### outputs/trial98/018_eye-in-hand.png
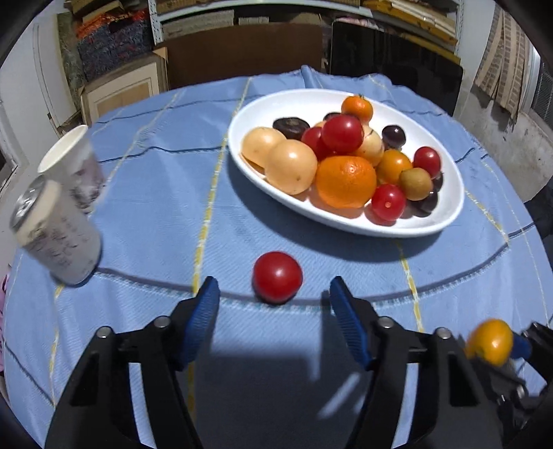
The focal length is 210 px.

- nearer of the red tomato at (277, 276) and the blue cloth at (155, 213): The red tomato
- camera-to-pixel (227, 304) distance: 0.128 meters
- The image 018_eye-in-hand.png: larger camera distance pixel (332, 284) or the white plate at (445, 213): The white plate at (445, 213)
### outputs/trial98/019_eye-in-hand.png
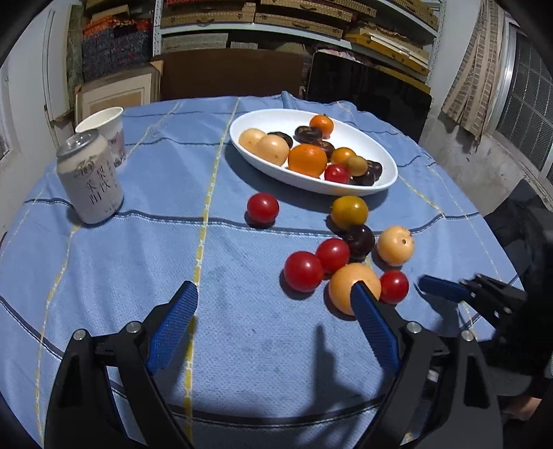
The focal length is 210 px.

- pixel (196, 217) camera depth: 0.198 meters
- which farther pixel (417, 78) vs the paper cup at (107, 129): Pixel (417, 78)
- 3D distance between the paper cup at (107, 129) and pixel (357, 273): 0.305 meters
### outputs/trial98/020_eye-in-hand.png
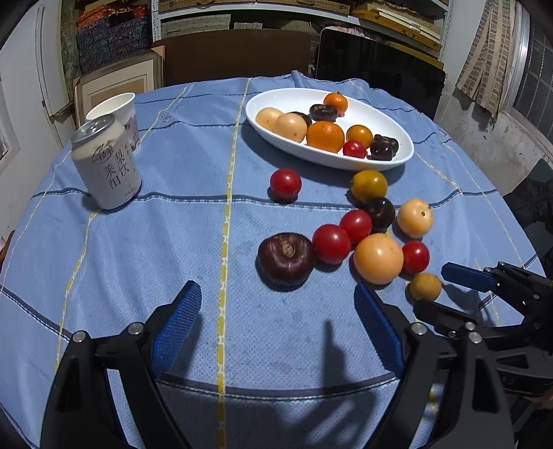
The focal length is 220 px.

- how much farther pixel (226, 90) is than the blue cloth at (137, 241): 0.254 meters
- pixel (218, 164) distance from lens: 0.243 meters
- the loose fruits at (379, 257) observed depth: 0.151 meters
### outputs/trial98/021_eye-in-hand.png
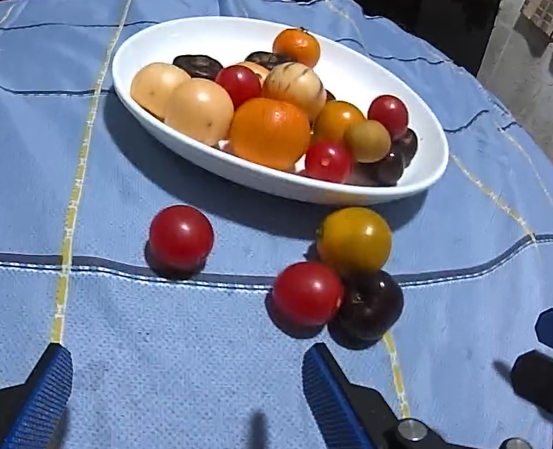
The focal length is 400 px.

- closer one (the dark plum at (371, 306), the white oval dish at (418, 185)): The dark plum
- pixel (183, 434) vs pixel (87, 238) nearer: Pixel (183, 434)
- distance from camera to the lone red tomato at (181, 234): 0.170 meters
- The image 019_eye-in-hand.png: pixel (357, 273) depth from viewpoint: 0.146 meters
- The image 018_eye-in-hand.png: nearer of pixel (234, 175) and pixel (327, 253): Pixel (327, 253)
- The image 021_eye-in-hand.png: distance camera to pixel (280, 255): 0.208 meters
